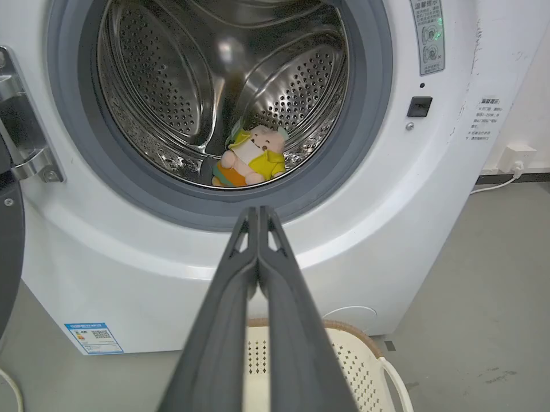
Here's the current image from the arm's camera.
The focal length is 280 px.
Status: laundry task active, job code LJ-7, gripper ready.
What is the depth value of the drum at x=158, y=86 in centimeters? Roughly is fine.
62
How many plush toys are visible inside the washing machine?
There is one plush toy inside the washing machine.
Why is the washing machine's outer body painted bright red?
It isn't red; it's white.
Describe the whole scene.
A white front-loading washing machine stands open on a grey floor, with a soft toy resting inside its metal drum. A dark gripper points toward the machine from the bottom of the view, above a light-coloured basket. A plug and cable can be seen by the wall on the right.
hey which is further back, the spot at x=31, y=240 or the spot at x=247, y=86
spot at x=247, y=86
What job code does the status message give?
The job code is LJ-7.
